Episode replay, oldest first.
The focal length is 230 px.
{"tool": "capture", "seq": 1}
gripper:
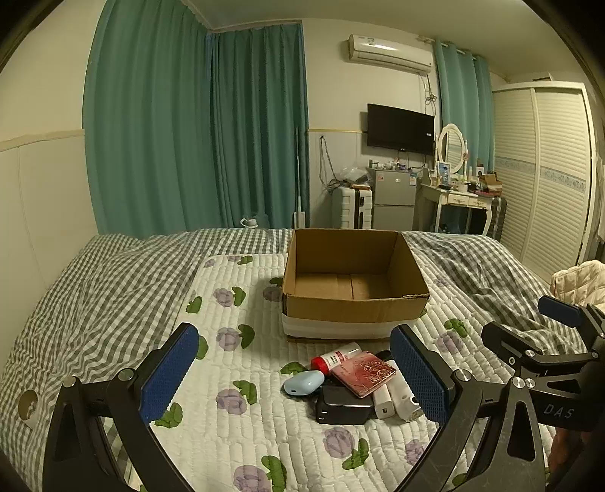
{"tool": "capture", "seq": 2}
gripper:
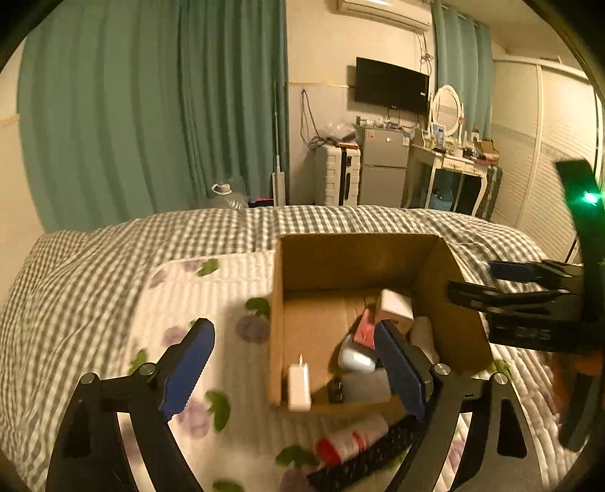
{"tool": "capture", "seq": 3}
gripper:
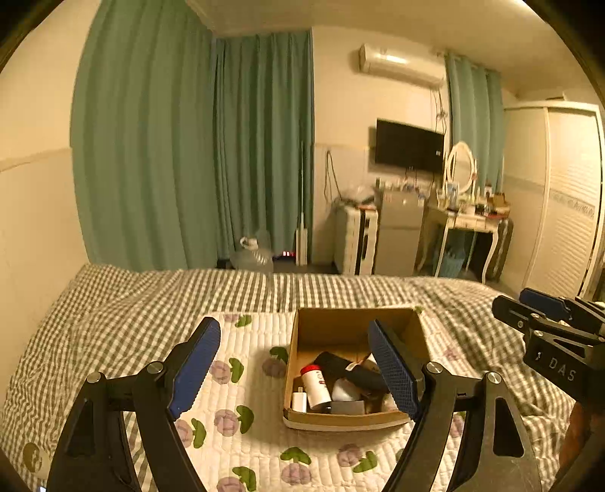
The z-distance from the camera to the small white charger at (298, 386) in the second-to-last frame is 218 millimetres.
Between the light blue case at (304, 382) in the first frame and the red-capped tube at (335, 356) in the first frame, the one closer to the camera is the light blue case.
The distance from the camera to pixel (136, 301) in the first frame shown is 353 millimetres.
